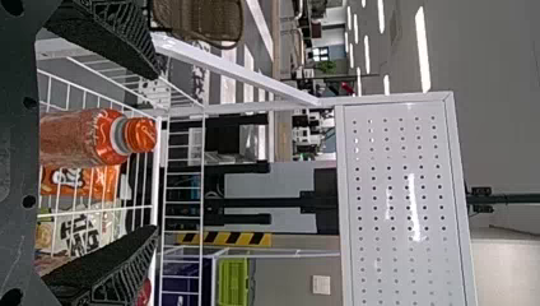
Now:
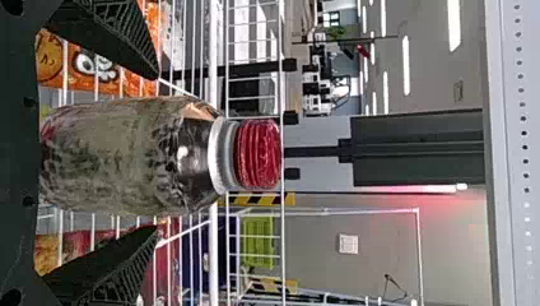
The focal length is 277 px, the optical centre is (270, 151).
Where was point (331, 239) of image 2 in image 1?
[306, 280]
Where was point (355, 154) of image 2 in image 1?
[316, 205]
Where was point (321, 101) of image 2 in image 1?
[310, 133]
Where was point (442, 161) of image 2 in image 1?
hidden
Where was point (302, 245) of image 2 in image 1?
[278, 285]
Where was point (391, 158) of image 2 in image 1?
hidden
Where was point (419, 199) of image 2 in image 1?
hidden
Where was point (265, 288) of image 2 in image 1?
out of view
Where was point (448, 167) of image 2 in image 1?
hidden
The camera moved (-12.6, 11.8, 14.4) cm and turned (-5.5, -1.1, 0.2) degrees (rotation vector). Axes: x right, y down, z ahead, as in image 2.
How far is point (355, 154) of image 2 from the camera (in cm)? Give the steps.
Match in image 1: (316, 205)
Lens distortion: small
Corrected for the turn = (316, 205) rotated by (5.5, 1.1, -0.2) degrees = (321, 178)
Parallax in x = 321 - 355 = -34 px
Pixels from centre = 321 - 270 = 51 px
Depth = (focal length * move right - pixels from centre * move ahead) / parallax = (277 * (-12.6) - 51 * 14.4) / (-34) = (-3490.2 - 734.4) / (-34) = -4224.6 / (-34) = 124.3 cm
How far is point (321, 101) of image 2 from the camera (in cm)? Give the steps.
Match in image 1: (310, 133)
Lens distortion: small
Corrected for the turn = (310, 133) rotated by (5.5, 1.1, -0.2) degrees = (316, 106)
Parallax in x = 316 - 321 = -5 px, too small to triangulate
Estimated depth ≈ 839.0 cm
